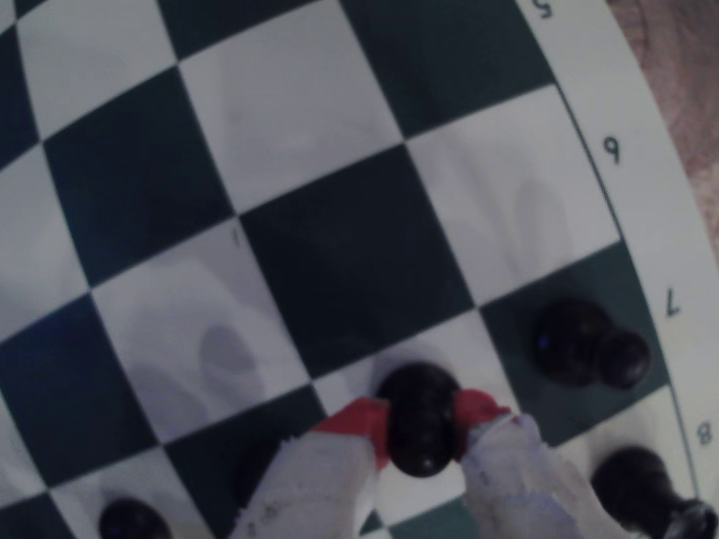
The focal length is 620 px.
Along the viewing direction, how far away is the pawn @ (418, 394) (m)? Digits only. 0.115
Taking depth into account, what's the distance between the pawn @ (418, 394) and the point at (398, 139) (m)? Digits only. 0.051
What's the distance to the point at (296, 119) from the camera position (m)? Digits only. 0.123
